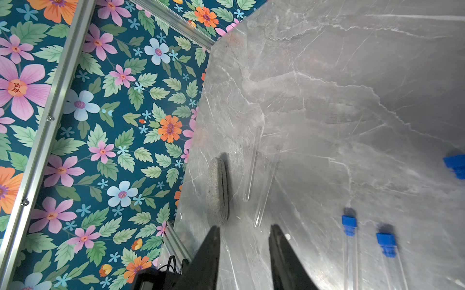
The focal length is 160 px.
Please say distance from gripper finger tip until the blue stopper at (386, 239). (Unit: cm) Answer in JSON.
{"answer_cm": 18}

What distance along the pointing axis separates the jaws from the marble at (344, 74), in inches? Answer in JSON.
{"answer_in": 8}

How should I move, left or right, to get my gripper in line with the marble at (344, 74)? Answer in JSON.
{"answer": "right"}

